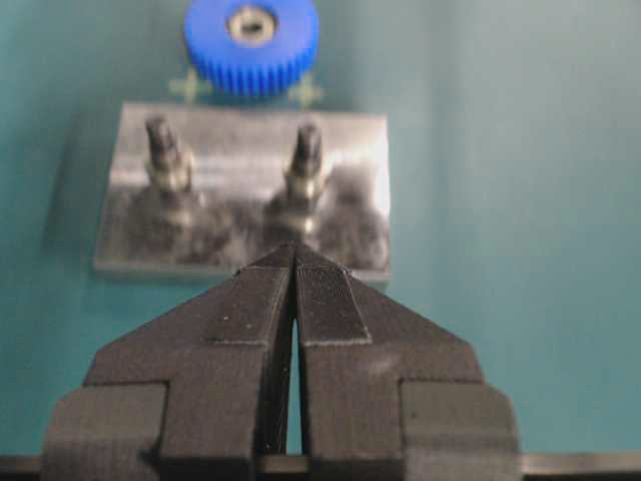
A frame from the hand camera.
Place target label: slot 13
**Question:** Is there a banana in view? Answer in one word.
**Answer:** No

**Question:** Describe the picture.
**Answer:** Dark gripper jaws point toward a shiny metal plate with two upright pegs, with a blue toothed wheel behind it on a teal surface.

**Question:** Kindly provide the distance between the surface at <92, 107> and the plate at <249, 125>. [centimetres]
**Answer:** 10.2 cm.

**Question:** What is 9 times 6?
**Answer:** 54

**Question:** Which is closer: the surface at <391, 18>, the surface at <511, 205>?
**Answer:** The surface at <511, 205>.

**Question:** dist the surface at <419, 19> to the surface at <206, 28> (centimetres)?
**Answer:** 13.9 cm.

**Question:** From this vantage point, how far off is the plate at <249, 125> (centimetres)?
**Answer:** 35.1 cm.

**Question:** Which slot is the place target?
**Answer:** Slot 13

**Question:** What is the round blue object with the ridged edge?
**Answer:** It looks like a blue plastic gear with a hole in its center.

